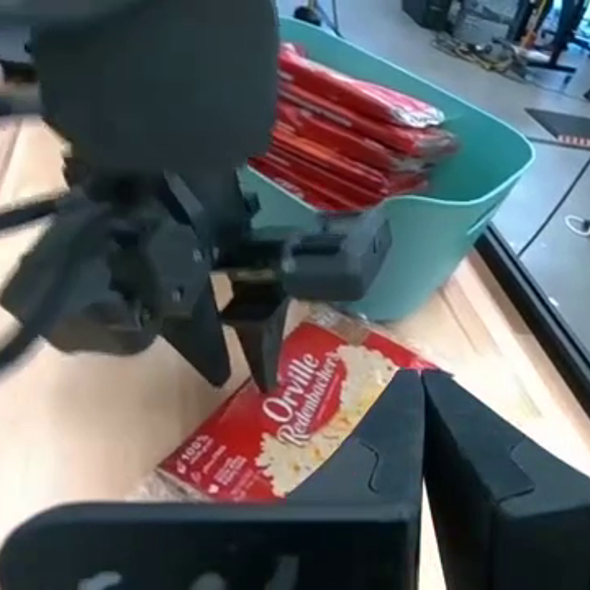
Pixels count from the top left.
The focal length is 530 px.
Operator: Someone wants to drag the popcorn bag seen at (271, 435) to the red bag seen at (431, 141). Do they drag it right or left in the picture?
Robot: right
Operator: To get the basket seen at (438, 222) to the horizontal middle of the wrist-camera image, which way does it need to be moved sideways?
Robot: left
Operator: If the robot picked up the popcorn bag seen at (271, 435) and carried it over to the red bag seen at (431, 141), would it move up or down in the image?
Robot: up
